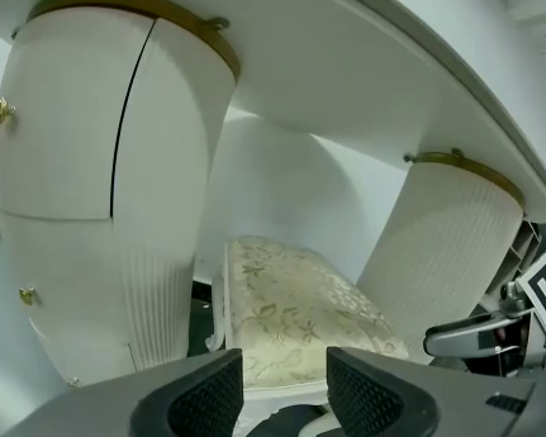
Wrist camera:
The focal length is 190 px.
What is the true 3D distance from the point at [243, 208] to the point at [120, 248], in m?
About 0.476 meters.
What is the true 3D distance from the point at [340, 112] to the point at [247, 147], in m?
About 0.345 meters.
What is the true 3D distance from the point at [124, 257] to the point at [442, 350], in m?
About 0.399 meters.
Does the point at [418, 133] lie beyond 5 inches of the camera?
Yes
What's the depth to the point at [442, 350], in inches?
It's about 4.8 inches away.
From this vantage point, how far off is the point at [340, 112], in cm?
Close to 36.9 centimeters.
